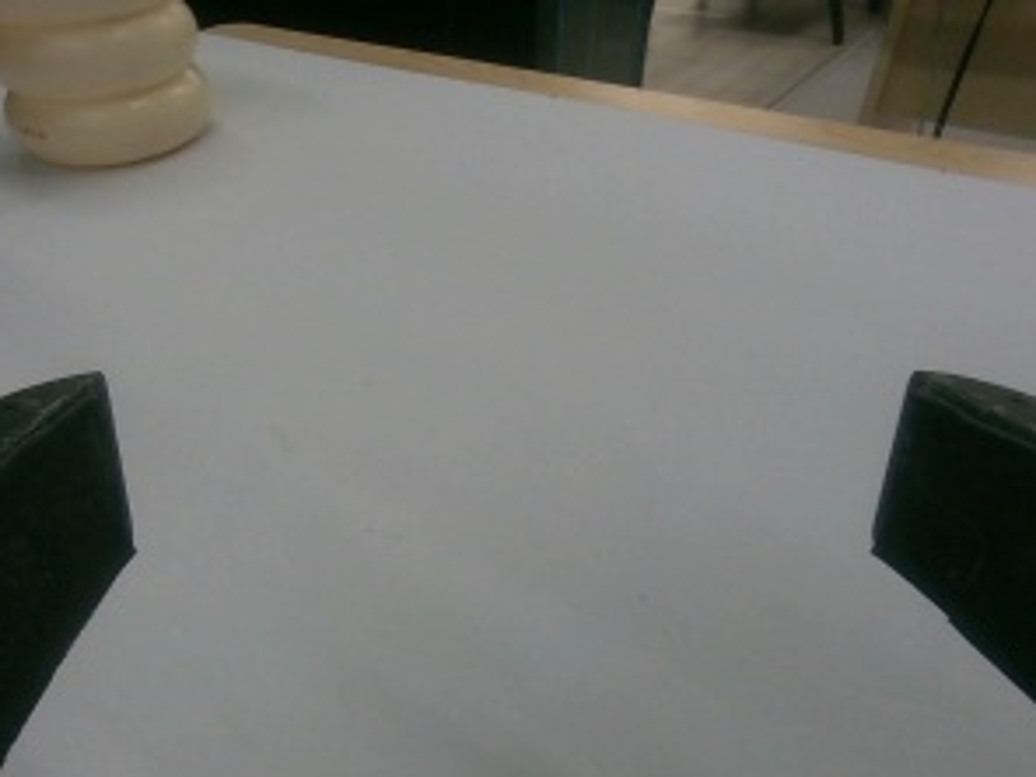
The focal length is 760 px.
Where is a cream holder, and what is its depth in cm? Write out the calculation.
Location: (96, 82)
Opposite edges: (5, 84), (204, 84)
Apparent size = 204 − 5 = 199 px
Real size ≈ 9.2 cm
Distance = focal length × real size ÷ apparent size = 760 × 9.2 ÷ 199 = 35.1 cm
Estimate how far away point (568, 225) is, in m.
0.31
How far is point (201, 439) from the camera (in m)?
0.22
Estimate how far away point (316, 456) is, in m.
0.21
